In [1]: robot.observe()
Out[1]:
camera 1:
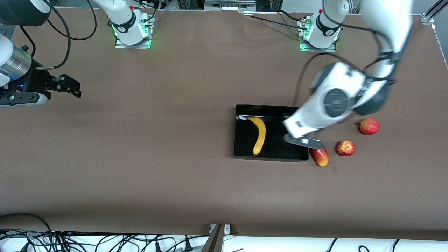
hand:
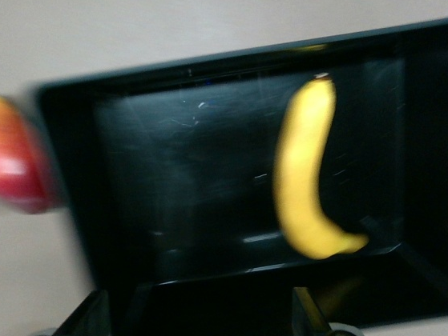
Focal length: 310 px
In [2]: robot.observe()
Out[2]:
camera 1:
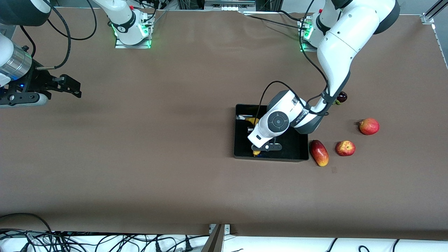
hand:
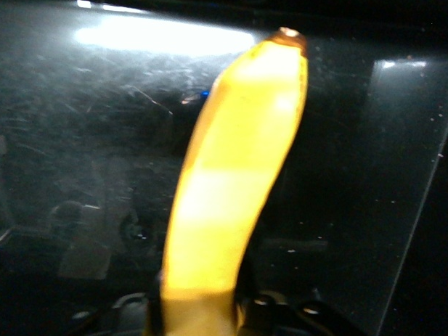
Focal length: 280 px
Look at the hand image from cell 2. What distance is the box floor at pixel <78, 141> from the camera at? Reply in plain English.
That's 13.0 cm.

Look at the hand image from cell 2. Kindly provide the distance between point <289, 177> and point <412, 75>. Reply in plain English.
Best guess: 7.0 cm.

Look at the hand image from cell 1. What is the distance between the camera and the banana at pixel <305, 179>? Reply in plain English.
Approximately 28.9 cm.

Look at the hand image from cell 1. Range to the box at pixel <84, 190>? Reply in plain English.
I'd estimate 25.6 cm.

